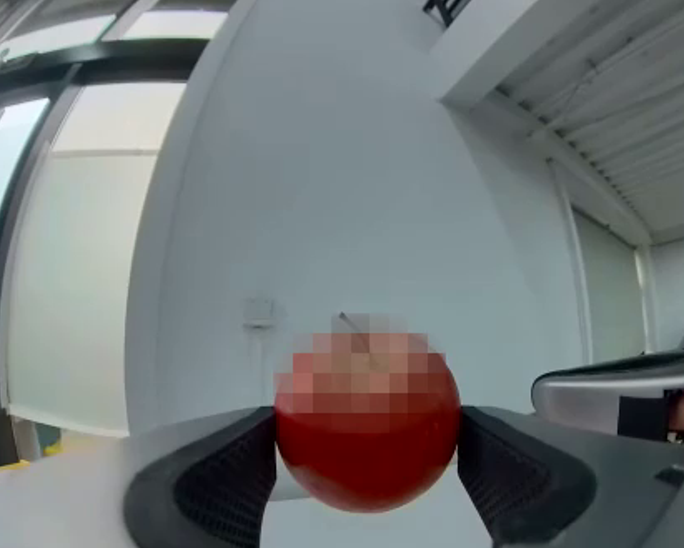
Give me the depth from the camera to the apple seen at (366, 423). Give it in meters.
0.062
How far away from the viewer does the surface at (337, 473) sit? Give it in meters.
0.063
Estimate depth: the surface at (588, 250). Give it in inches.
71.1
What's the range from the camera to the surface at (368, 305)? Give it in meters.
0.773
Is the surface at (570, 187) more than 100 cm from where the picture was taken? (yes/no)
yes
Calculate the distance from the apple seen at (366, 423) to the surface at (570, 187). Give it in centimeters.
269.4
